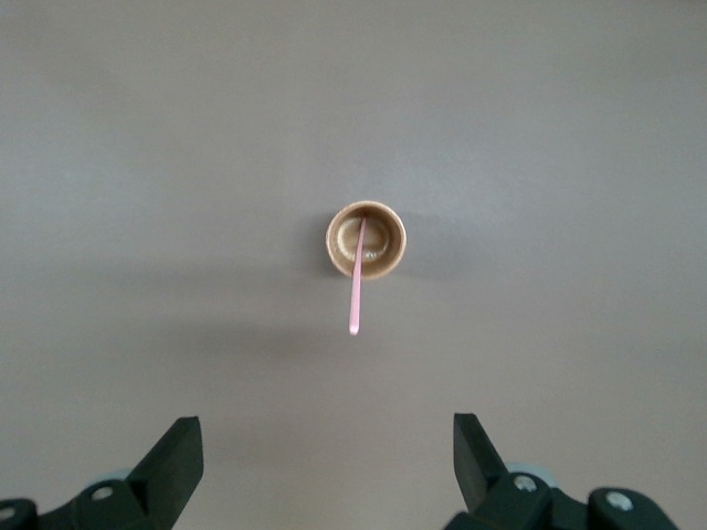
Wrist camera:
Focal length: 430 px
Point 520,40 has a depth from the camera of 53.9 cm.
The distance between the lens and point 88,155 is 55.3 cm.
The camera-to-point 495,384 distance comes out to 57.8 cm.
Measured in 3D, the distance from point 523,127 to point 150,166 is 48.5 cm.
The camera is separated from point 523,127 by 54.8 cm.
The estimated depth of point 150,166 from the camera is 55.4 cm.
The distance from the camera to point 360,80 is 54.4 cm.
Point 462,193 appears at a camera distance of 55.6 cm.
